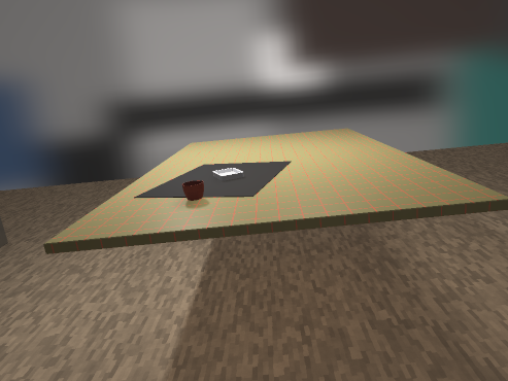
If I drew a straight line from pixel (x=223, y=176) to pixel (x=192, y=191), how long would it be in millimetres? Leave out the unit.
243

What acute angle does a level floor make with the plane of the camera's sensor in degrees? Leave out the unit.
75

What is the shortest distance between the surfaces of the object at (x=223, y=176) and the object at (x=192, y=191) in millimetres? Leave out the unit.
181

